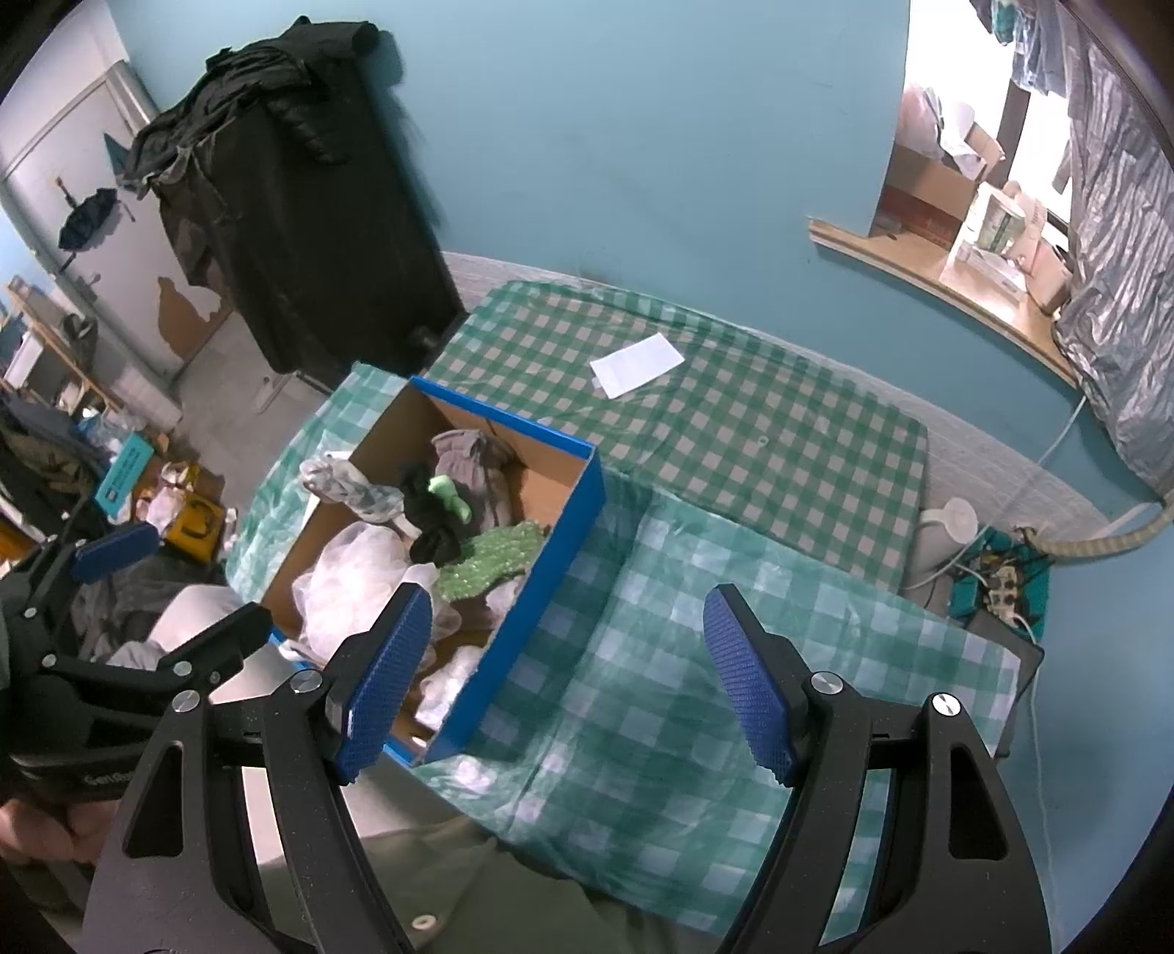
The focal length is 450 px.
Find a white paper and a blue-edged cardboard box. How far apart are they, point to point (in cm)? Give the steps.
White paper: at (637, 365), depth ≈ 98.0 cm
Blue-edged cardboard box: at (566, 529), depth ≈ 38.3 cm
Gap in the image plane ≈ 32.7 cm
Depth gap = 98.0 − 38.3 = 59.7 cm
Straight-line distance = √(gap in the image plane² + depth gap²) = √(32.7² + 59.7²) = 68.1 cm
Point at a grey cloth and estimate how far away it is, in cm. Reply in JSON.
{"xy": [467, 459], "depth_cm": 46.5}
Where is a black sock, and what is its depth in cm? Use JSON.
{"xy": [434, 525], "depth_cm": 40.6}
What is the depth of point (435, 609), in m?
0.38
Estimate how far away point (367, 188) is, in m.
0.89
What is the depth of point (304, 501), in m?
0.54
